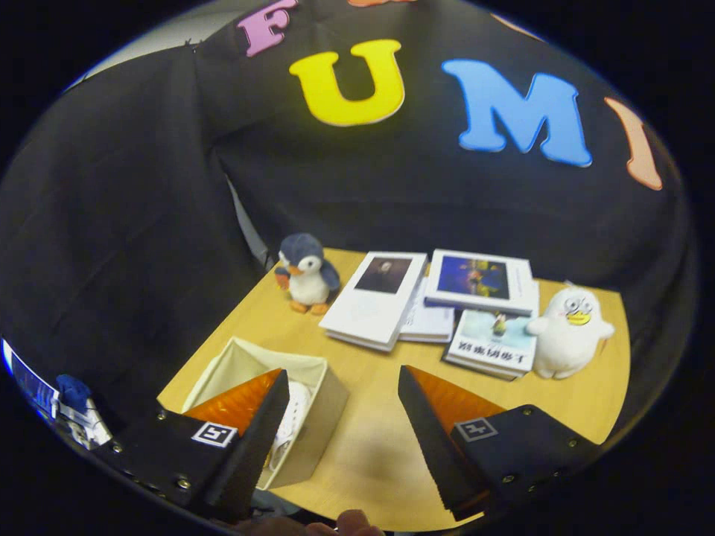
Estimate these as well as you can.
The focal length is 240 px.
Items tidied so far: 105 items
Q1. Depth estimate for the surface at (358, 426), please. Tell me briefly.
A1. Looks like 36.6cm.

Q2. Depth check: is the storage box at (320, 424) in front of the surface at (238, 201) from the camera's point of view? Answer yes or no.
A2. Yes.

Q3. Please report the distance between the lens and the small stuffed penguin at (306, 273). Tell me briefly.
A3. Maybe 55.5cm.

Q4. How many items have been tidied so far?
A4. 105 items

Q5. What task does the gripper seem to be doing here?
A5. Tidying items on a table

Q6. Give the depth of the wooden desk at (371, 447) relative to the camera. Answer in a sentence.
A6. That's 32.5cm.

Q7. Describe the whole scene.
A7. A gripper with two orange-padded jaws is held over a light wooden table with several books, a penguin plush, a white plush and an open box on it. Dark fabric hangs behind the table, with large colourful letters attached to it.

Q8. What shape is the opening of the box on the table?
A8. The box's opening is roughly rectangular.

